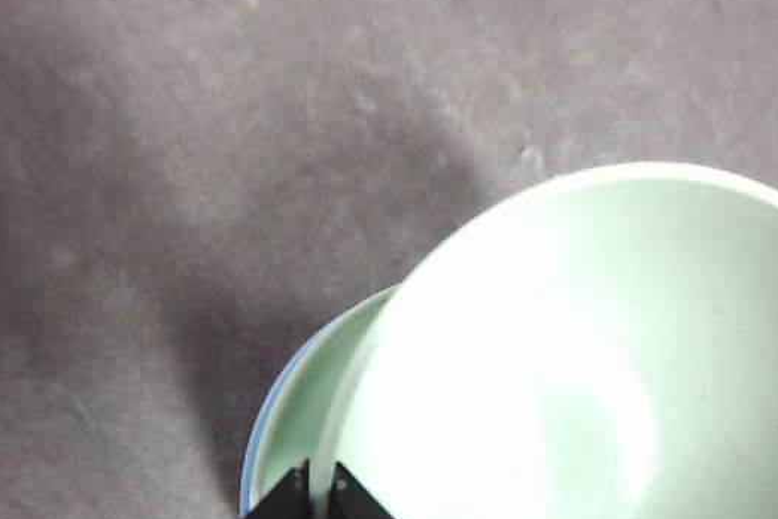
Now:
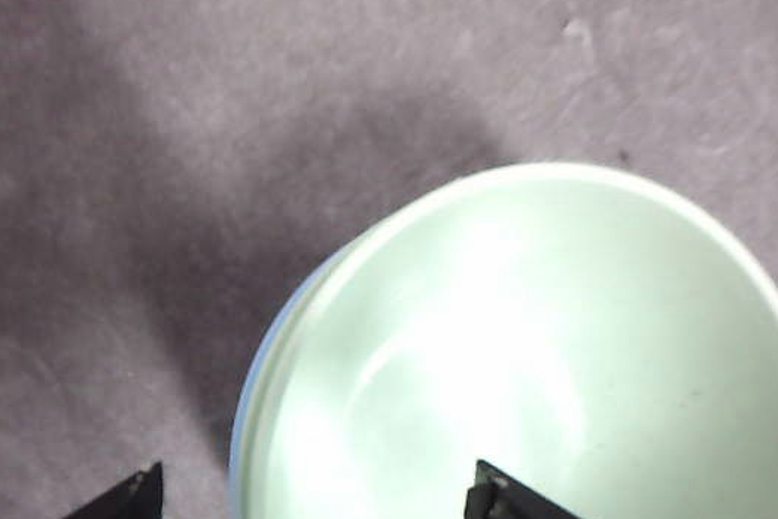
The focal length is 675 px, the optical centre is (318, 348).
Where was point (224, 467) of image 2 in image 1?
[232, 500]
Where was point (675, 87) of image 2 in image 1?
hidden
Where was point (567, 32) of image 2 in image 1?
[523, 156]
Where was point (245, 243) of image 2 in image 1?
[256, 313]
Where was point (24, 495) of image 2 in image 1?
[59, 518]
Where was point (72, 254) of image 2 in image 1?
[114, 316]
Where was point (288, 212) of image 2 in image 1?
[293, 289]
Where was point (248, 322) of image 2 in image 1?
[255, 379]
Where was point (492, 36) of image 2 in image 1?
[462, 157]
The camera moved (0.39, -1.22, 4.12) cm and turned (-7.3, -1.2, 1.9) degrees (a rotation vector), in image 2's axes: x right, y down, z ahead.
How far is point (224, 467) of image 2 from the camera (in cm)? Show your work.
Match in image 1: (232, 500)
Lens distortion: small
Corrected for the turn = (232, 500) rotated by (7.3, 1.2, -1.9) degrees = (252, 414)
Parallax in y = 414 - 467 = -53 px
Pixels from centre = 414 - 348 = 66 px
Depth = (focal length × move down - pixels from centre × move ahead) / parallax = (675 × (-1.22) - 66 × 4.12) / (-53) = (-823.5 - 271.92) / (-53) = -1095.42 / (-53) = 20.7 cm
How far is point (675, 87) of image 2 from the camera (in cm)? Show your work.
Match in image 1: hidden, so can't triangulate
Depth by eye ≈ 25.0 cm
